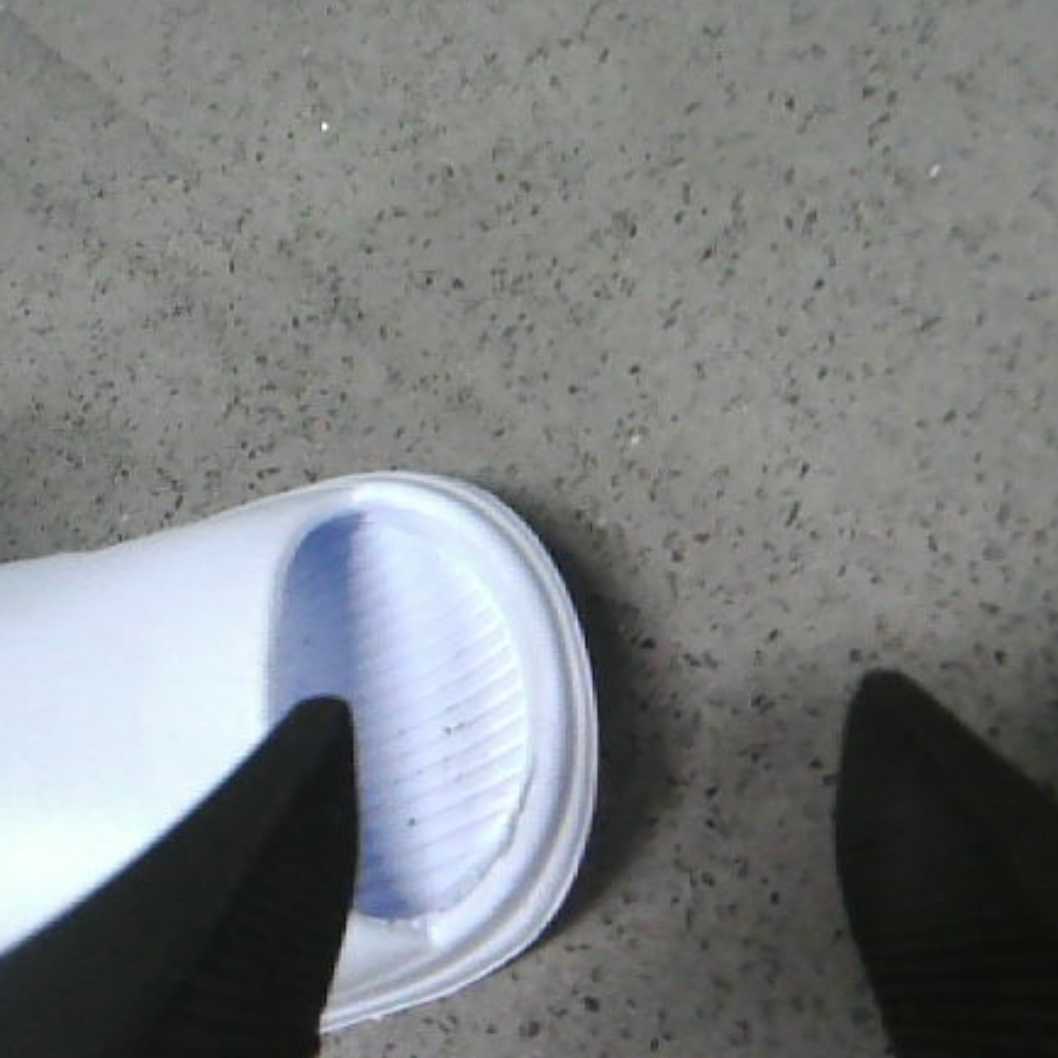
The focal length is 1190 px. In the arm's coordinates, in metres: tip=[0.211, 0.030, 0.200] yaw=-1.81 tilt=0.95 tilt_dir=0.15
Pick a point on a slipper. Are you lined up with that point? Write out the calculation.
Slipper: pixel (52, 705)
Going straight down, the gripper lands at: (869, 879)
Offset right in the image ≈ -0.121 m
Offset up in the image ≈ 0.033 m
Image right, in the arm's axes = (cos(yaw), sin(yaw)) = (cos(-1.81), sin(-1.81)) = (-0.237, -0.972)
Image up, in the arm's axes = (-sin(yaw), cos(yaw)) = (0.972, -0.237)
Move = offset right × image right + offset up × image up = -0.121 × (-0.237, -0.972) + 0.033 × (0.972, -0.237) = (0.061, 0.110) m
Target = tip + move = (0.211, 0.030) + (0.061, 0.110) = (0.272, 0.140) m
Distance to move = √(0.061² + 0.110²) = 0.126 m
Lined up (within 0.02 m)? 0.126 ≥ 0.02, so no
